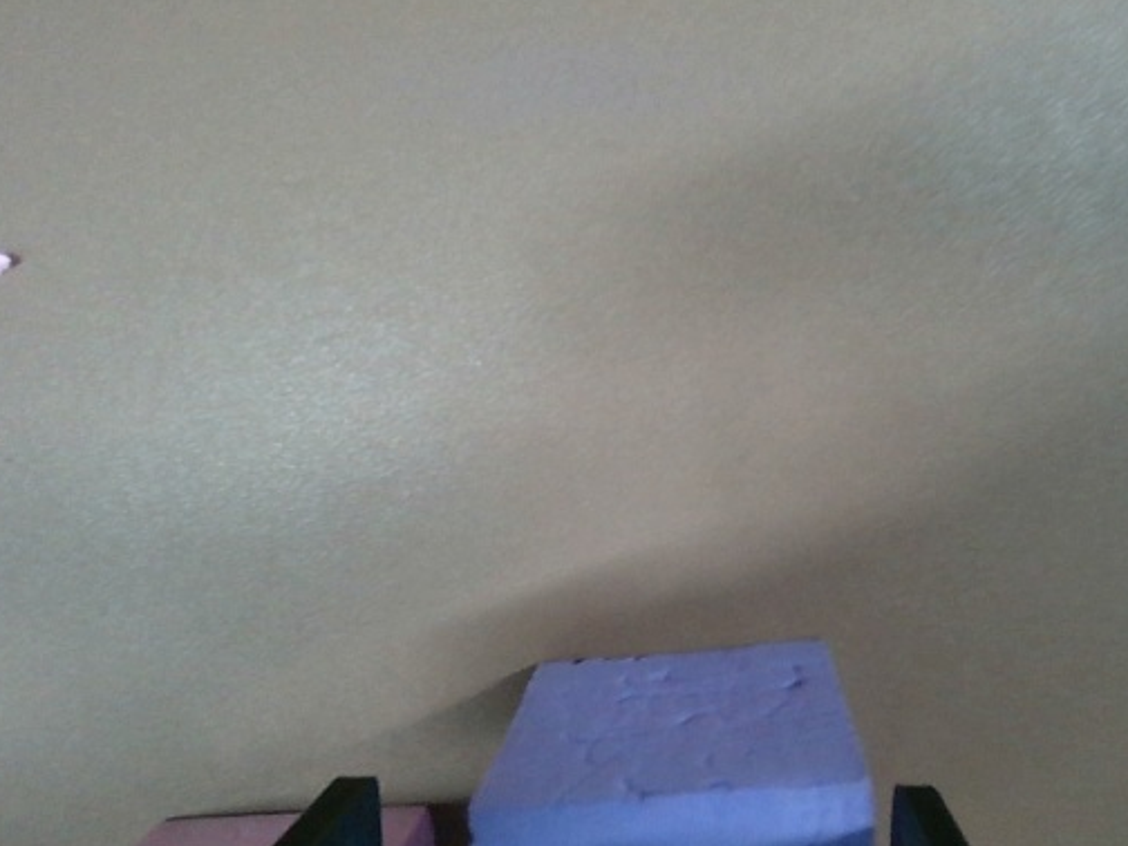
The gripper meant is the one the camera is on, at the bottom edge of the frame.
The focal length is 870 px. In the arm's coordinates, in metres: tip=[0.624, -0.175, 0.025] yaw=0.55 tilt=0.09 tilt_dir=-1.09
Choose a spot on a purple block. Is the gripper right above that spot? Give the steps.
Purple block: pixel (681, 815)
Where the gripper would land: (637, 829)
Error right in the picture ≈ 0.010 m
Error up in the picture ≈ 0.020 m
Picture right, in the arm's axes = (cos(yaw), sin(yaw)) = (cos(0.55), sin(0.55)) = (0.853, 0.523)
Picture up, in the arm's axes = (-sin(yaw), cos(yaw)) = (-0.523, 0.853)
Move = error right × picture right + error up × picture up = 0.010 × (0.853, 0.523) + 0.020 × (-0.523, 0.853) = (-0.002, 0.022) m
Goal = tip + move = (0.624, -0.175) + (-0.002, 0.022) = (0.622, -0.153) m
Length of the move = √((-0.002)² + 0.022²) = 0.022 m
Lined up (within 0.02 m)? 0.022 ≥ 0.02, so no
